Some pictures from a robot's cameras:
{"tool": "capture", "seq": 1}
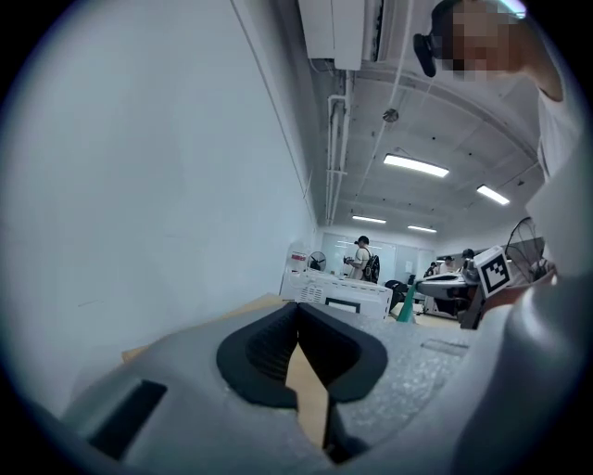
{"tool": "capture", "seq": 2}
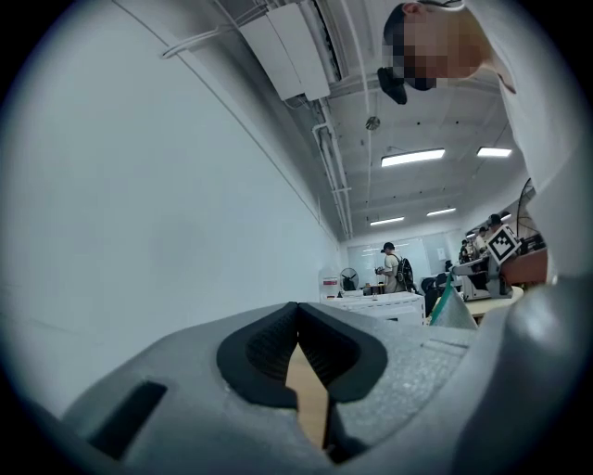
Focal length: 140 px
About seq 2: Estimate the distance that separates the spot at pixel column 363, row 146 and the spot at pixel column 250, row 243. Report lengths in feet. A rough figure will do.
10
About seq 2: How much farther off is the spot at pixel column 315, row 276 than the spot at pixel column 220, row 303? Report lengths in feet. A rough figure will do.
4
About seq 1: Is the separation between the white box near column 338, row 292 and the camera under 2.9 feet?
Yes
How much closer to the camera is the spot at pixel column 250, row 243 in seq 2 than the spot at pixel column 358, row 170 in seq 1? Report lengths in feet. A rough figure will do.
9
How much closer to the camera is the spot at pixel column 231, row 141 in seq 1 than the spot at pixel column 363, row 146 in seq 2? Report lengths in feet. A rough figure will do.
6
